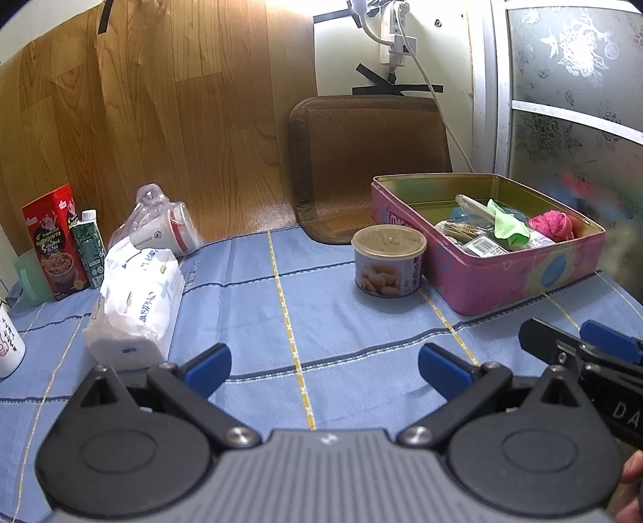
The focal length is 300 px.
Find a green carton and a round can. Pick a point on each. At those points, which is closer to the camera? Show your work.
Green carton: at (91, 248), depth ≈ 36.4 cm
Round can: at (388, 259), depth ≈ 29.3 cm
Compare the depths: 29.3 < 36.4
Answer: round can
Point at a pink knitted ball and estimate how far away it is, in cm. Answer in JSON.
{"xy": [553, 225], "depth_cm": 35.9}
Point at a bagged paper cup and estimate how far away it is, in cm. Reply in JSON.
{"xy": [164, 233], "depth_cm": 41.4}
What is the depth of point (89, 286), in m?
0.386
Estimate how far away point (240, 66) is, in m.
0.403
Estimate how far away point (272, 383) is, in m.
0.229
